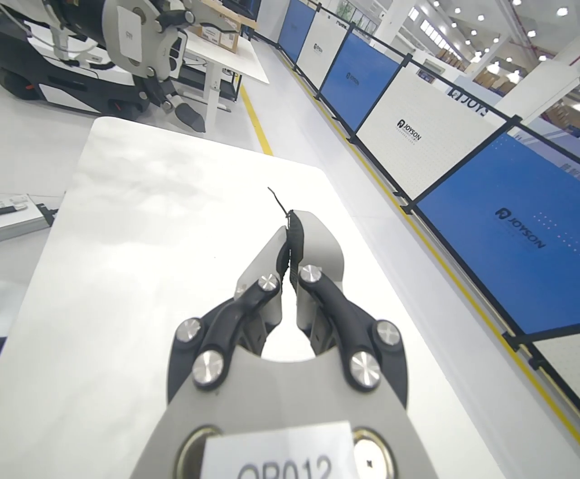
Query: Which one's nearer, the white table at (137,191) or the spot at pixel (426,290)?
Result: The white table at (137,191).
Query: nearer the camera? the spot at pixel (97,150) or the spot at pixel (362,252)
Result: The spot at pixel (97,150).
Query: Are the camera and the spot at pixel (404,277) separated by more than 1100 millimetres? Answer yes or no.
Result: Yes.
